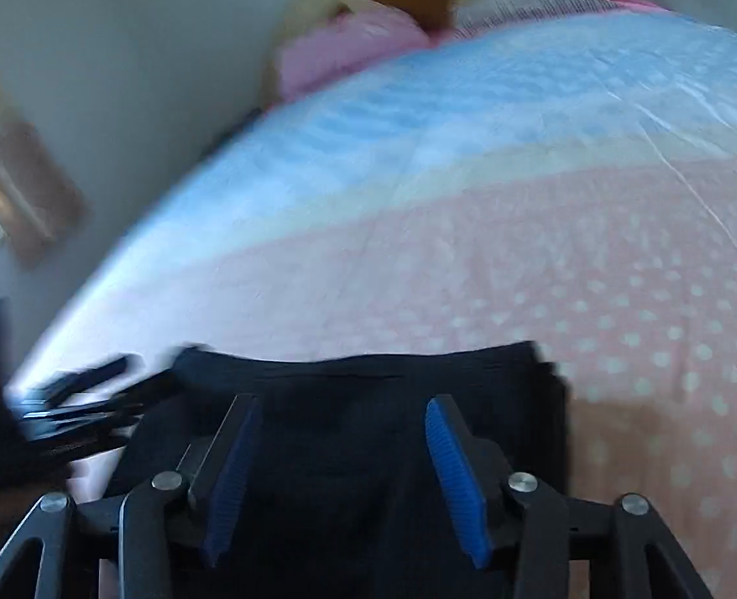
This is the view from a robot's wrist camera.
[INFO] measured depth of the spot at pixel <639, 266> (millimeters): 208
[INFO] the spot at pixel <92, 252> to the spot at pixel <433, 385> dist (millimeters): 1762
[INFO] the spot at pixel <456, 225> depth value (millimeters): 332
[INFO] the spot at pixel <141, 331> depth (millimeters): 459
